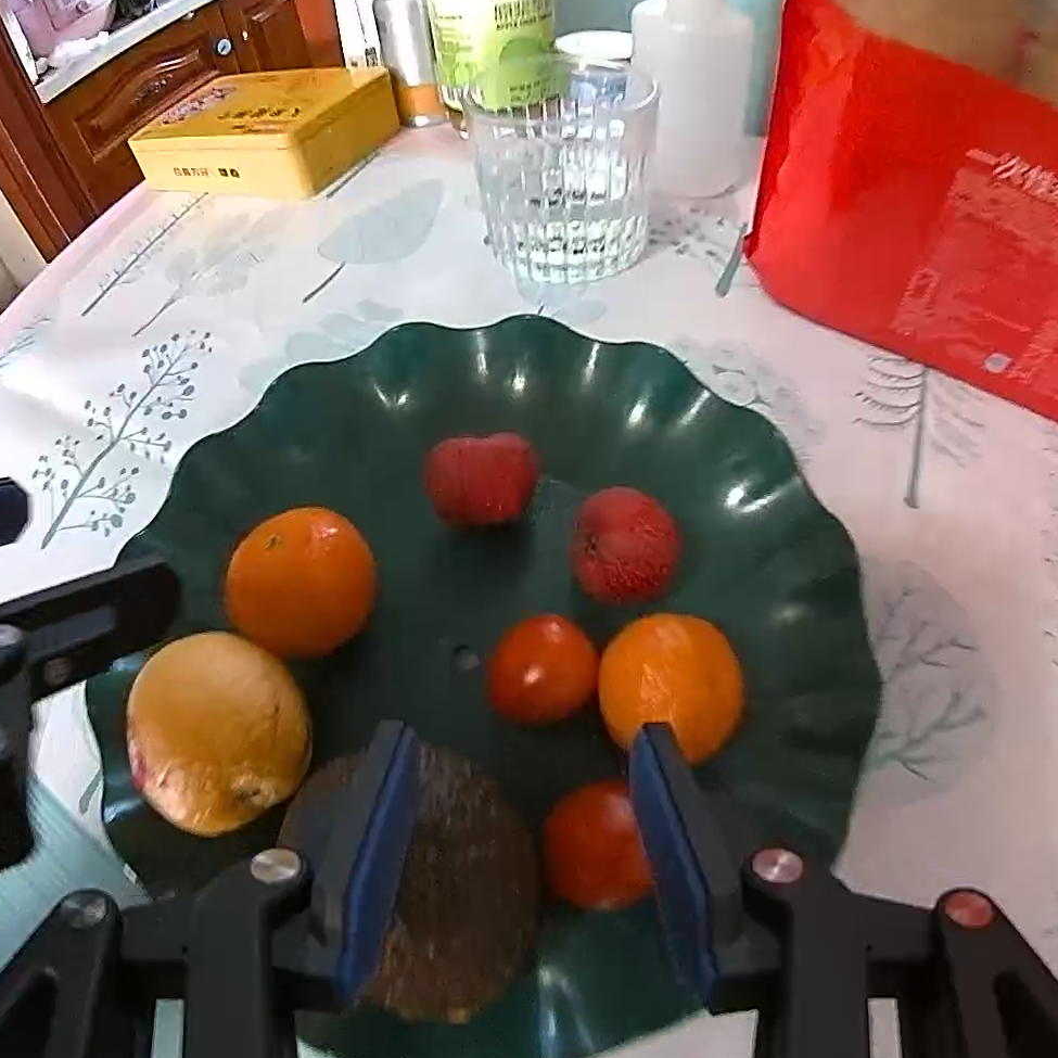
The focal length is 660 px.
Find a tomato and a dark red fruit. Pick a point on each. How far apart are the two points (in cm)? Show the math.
Tomato: pixel (596, 865), depth ~ 14.9 cm
Dark red fruit: pixel (626, 537), depth ~ 18.2 cm
Offset in the image plane ~ 8.1 cm
Depth offset = 18.2 - 14.9 = 3.3 cm
Total distance = sqrt(offset in the image plane**2 + depth offset**2) = sqrt(8.1**2 + 3.3**2) = 8.7 cm
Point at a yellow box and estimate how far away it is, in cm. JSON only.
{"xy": [282, 130], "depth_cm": 30.1}
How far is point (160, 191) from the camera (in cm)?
38.0
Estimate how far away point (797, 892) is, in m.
0.071
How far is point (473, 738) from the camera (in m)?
0.187
